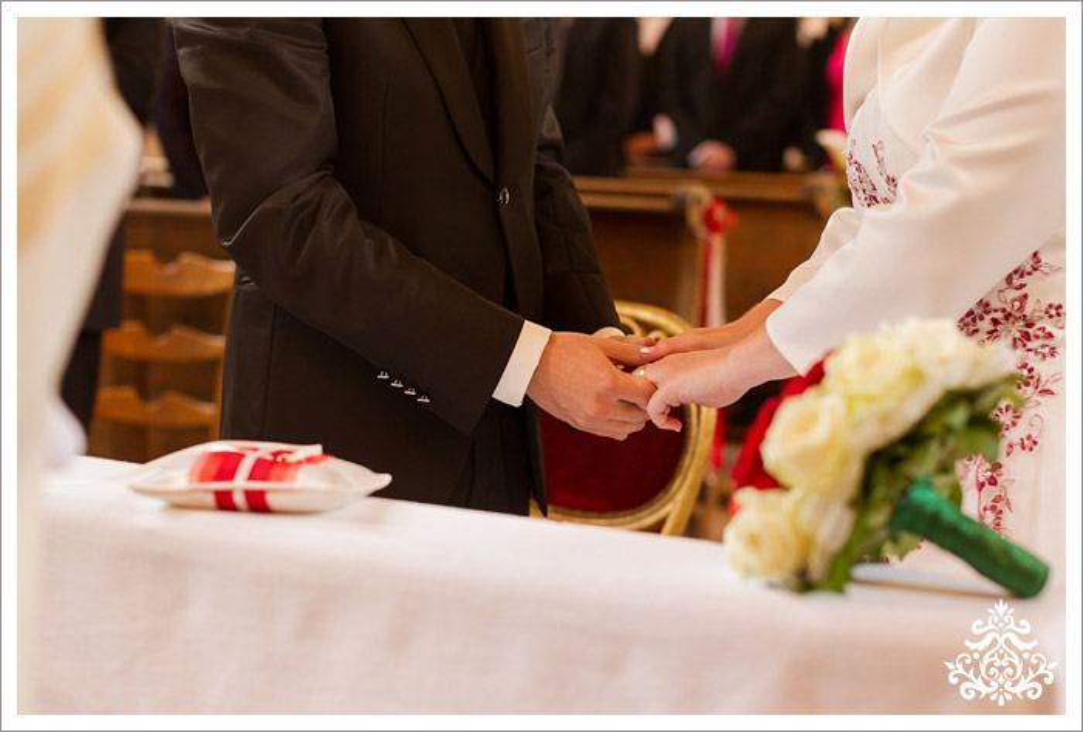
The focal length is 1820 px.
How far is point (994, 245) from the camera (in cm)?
171.0
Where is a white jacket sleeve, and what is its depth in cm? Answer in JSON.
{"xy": [947, 201], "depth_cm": 168.6}
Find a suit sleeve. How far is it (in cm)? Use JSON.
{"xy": [324, 220], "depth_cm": 199.9}
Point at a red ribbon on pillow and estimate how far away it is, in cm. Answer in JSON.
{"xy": [249, 472], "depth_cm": 161.5}
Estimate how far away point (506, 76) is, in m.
2.126
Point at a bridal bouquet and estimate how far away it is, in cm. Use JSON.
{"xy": [876, 460], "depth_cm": 139.7}
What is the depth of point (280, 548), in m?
1.530
